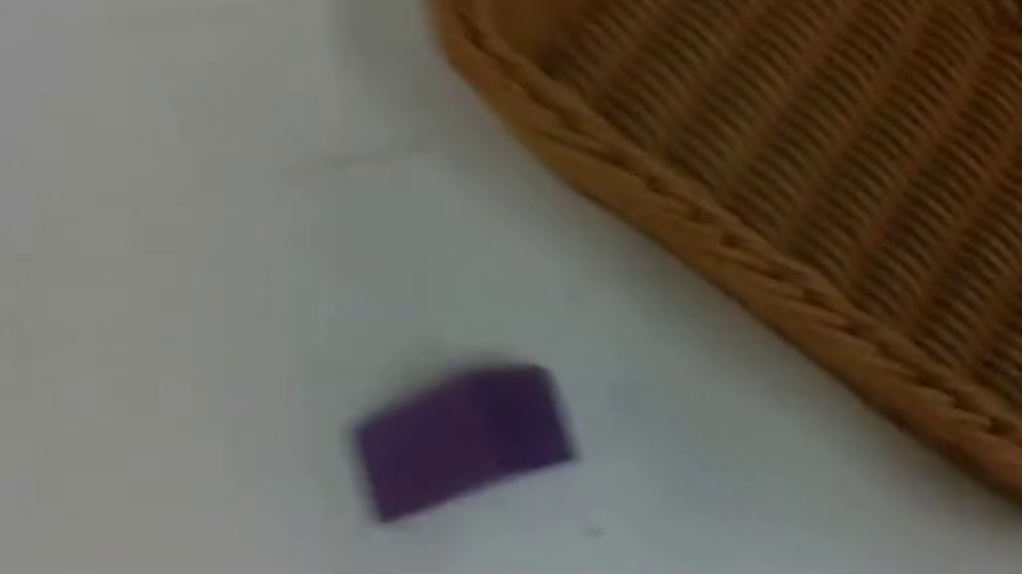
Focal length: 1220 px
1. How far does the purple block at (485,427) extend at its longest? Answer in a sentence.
A ruler laid along the purple block at (485,427) would read about 5.5 cm.
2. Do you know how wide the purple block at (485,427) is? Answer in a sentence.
From the image, the width of the purple block at (485,427) is estimated at 3.0 cm.
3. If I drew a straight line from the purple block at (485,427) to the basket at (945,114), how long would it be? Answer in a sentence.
The 3D distance between the purple block at (485,427) and the basket at (945,114) comes to 19.8 cm.
